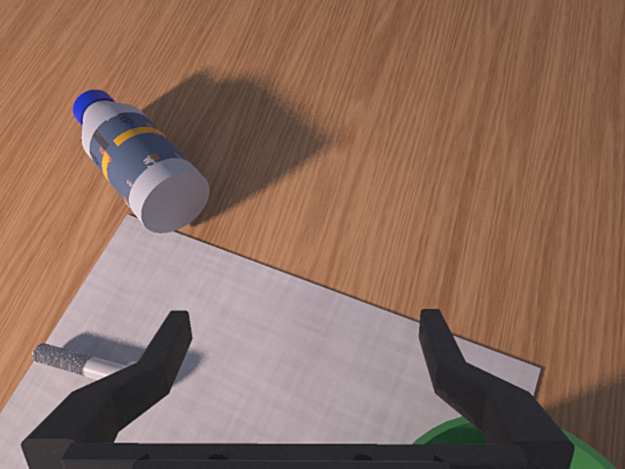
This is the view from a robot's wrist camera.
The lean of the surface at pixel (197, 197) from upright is 0°.
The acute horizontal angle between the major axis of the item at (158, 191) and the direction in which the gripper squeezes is 49°.
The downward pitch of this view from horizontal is 62°.
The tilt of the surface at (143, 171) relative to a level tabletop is 5°.
